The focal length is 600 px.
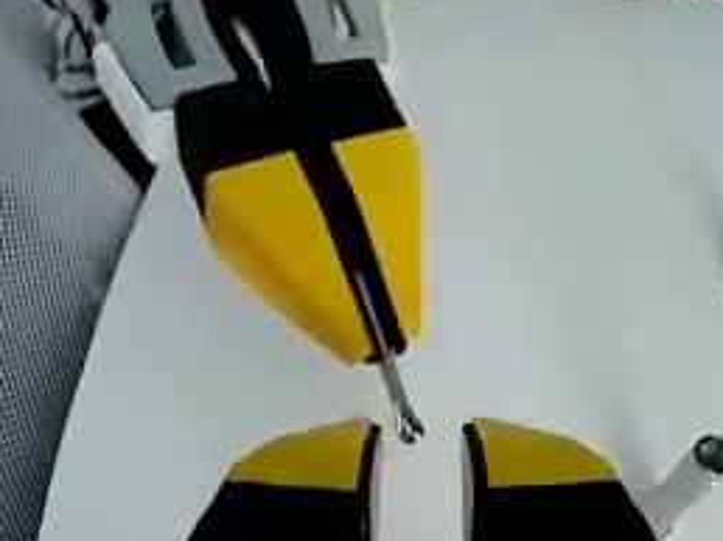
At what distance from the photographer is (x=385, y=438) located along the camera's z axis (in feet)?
0.74

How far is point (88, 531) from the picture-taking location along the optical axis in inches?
7.93

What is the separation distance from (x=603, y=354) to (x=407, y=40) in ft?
1.00

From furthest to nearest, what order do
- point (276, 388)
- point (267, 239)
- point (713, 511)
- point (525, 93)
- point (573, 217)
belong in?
point (525, 93) > point (573, 217) > point (276, 388) > point (713, 511) > point (267, 239)

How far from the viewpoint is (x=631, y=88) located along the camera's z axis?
14.93 inches

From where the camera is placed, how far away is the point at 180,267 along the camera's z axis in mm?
295

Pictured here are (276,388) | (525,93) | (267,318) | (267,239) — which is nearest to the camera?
(267,239)

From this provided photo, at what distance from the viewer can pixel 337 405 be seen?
23.8cm

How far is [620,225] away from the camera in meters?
0.29

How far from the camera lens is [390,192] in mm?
127

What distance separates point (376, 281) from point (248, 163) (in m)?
0.04

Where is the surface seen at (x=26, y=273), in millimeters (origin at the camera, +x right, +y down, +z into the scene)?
(-169, 8, 267)

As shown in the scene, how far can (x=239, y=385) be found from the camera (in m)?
0.25

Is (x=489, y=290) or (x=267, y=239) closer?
(x=267, y=239)

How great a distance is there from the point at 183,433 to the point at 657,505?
180 millimetres

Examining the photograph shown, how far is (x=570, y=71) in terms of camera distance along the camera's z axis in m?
0.40

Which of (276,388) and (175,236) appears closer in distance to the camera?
(276,388)

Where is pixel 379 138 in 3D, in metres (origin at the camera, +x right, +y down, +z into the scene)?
(0.004, -0.030, 0.132)

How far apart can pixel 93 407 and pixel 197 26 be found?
181mm

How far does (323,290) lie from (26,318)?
8.52 inches

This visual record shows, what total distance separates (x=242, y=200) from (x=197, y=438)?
5.79 inches

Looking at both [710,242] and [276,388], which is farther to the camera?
[710,242]

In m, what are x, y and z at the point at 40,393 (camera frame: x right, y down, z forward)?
(-0.156, 0.066, 0.258)
